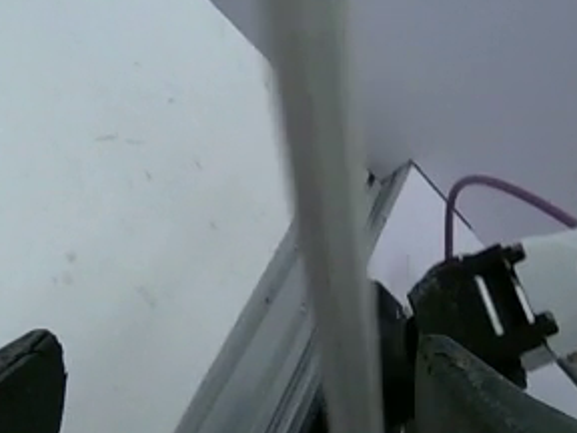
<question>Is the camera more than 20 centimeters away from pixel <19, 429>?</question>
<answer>No.</answer>
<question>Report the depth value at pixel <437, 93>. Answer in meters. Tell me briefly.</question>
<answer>Pixel <437, 93> is at a depth of 0.739 meters.</answer>
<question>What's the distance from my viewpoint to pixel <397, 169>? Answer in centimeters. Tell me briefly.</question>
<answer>Relative to the camera, pixel <397, 169> sits at a depth of 78.8 centimeters.</answer>
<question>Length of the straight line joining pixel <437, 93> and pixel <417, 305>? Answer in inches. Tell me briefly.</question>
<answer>Pixel <417, 305> lies at a distance from pixel <437, 93> of about 12.2 inches.</answer>
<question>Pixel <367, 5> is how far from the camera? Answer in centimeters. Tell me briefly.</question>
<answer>The distance from the camera to pixel <367, 5> is 71.5 centimeters.</answer>
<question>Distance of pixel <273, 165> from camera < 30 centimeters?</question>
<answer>No.</answer>
